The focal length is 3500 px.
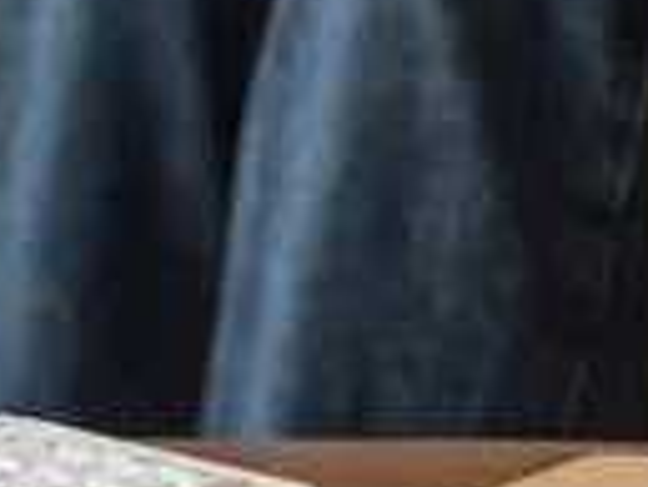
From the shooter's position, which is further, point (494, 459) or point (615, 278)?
point (615, 278)

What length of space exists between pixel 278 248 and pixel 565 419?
0.11m

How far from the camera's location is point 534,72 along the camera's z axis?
3.95 feet

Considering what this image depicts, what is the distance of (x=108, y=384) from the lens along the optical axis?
128cm

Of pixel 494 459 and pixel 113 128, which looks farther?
pixel 113 128

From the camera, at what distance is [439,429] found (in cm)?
119

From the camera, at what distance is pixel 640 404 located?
122 cm

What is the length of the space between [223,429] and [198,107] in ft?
0.44

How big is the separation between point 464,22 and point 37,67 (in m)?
0.20

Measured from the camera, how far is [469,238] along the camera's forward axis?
118cm

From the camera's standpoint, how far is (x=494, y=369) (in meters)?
1.18

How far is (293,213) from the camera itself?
1.19 meters

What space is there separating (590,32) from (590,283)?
9 cm

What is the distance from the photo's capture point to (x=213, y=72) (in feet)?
4.25

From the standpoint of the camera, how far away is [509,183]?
1.18m

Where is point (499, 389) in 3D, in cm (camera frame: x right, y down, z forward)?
(6, 5, 118)

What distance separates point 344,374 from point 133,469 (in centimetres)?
48

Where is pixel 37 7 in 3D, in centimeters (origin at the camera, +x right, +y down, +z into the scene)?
(-11, -9, 133)

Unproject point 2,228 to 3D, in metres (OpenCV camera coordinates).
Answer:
(-0.12, -0.01, 1.31)

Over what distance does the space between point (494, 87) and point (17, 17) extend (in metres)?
0.24
